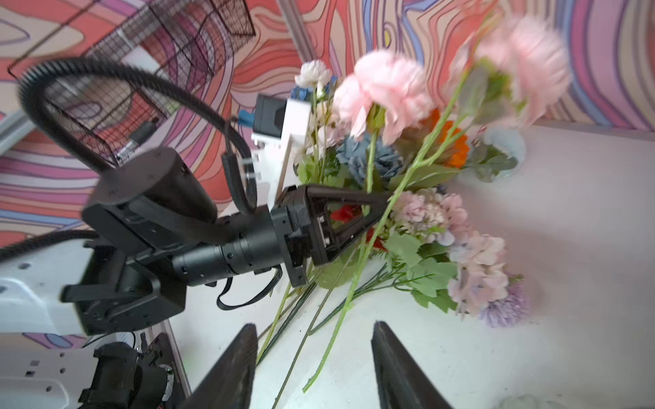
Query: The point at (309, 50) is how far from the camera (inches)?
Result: 27.2 inches
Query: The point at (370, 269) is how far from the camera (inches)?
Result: 14.9 inches
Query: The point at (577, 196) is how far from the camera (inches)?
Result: 12.4 inches
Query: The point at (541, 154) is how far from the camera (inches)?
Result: 14.4 inches
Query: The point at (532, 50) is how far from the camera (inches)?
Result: 5.4 inches
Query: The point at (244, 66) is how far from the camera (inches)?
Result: 24.0 inches
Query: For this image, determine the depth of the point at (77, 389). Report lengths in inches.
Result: 11.3 inches
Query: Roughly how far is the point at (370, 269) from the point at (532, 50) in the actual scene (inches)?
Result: 12.2 inches
